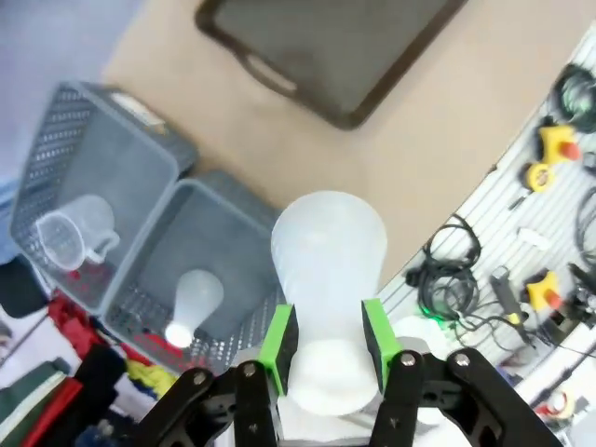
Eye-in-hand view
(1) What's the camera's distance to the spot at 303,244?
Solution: roughly 195mm
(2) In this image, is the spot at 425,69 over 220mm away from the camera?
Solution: yes
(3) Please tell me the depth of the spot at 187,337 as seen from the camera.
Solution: roughly 446mm
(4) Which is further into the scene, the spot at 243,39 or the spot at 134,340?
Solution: the spot at 134,340
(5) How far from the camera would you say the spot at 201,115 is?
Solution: roughly 473mm
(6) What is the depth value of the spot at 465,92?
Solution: roughly 448mm
